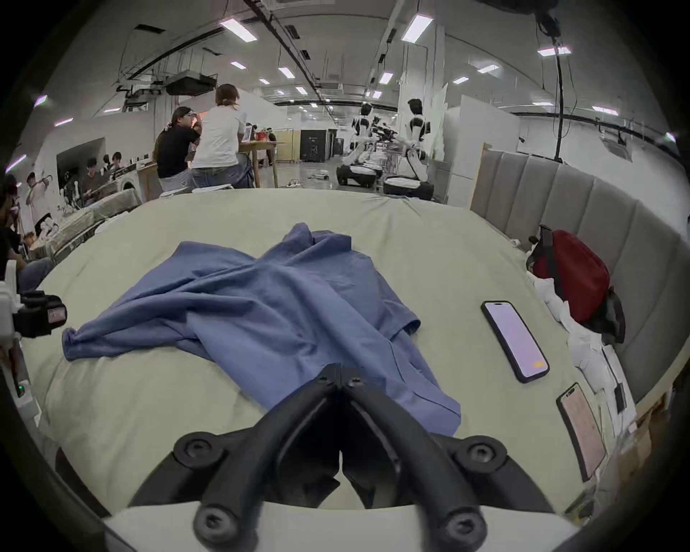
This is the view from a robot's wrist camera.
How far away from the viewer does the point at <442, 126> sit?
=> 102.4 inches
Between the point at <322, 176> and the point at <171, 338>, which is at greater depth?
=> the point at <322, 176>
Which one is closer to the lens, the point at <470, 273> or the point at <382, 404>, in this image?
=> the point at <382, 404>
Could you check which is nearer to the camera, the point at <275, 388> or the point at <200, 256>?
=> the point at <275, 388>
